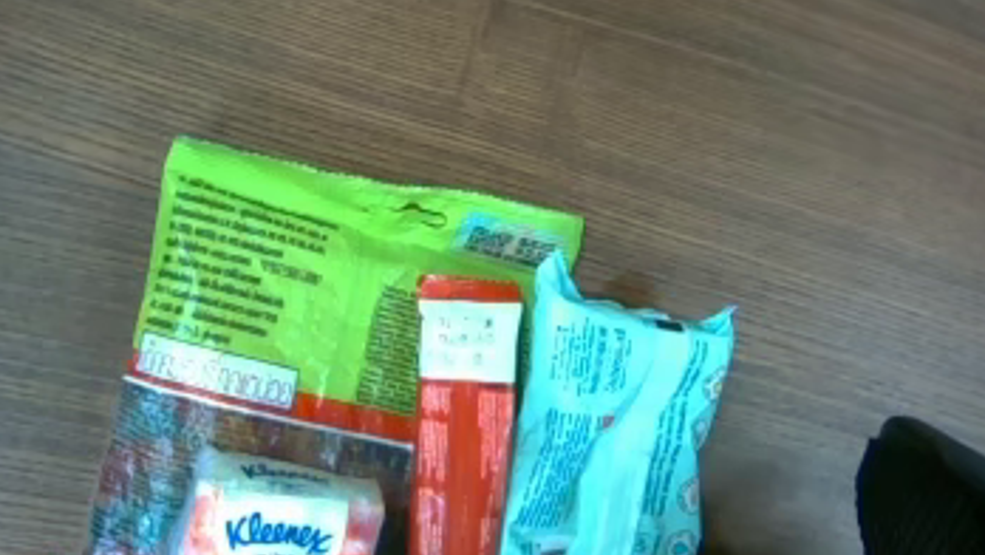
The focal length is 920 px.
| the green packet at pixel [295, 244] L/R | left |
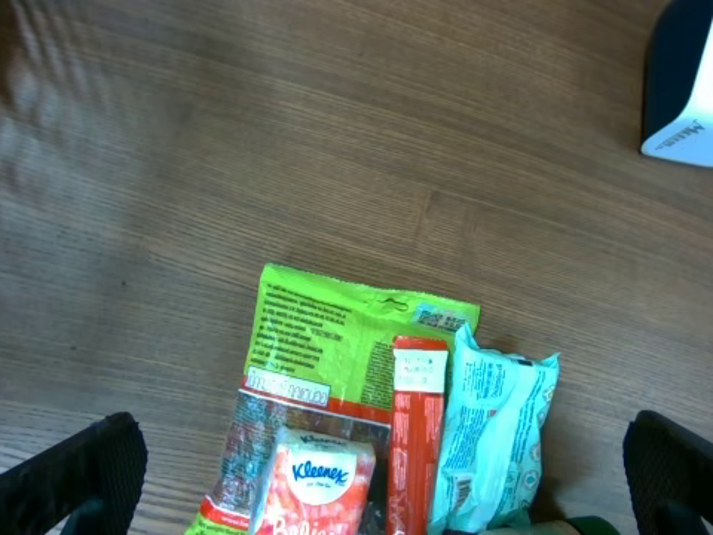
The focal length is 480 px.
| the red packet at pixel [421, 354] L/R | right |
